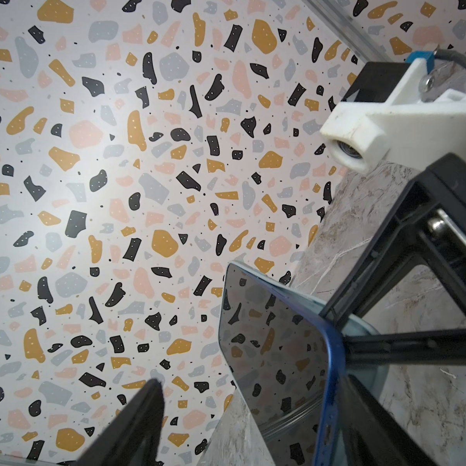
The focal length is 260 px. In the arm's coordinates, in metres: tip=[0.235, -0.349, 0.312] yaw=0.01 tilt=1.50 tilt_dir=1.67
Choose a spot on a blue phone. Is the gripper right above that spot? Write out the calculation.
Blue phone: at (283, 350)
Going straight down, the gripper lands at: (316, 417)
Gap right in the image: about -0.008 m
Gap up in the image: about 0.031 m
Image right, in the arm's axes = (cos(yaw), sin(yaw)) = (cos(0.01), sin(0.01)) = (1.000, 0.010)
Image up, in the arm's axes = (-sin(yaw), cos(yaw)) = (-0.010, 1.000)
Move = gap right * image right + gap up * image up = -0.008 * (1.000, 0.010) + 0.031 * (-0.010, 1.000) = (-0.008, 0.031) m
Target = tip + move = (0.235, -0.349) + (-0.008, 0.031) = (0.227, -0.318) m
Length of the move = sqrt((-0.008)^2 + 0.031^2) = 0.032 m
Lined up (within 0.02 m)? 0.032 >= 0.02, so no
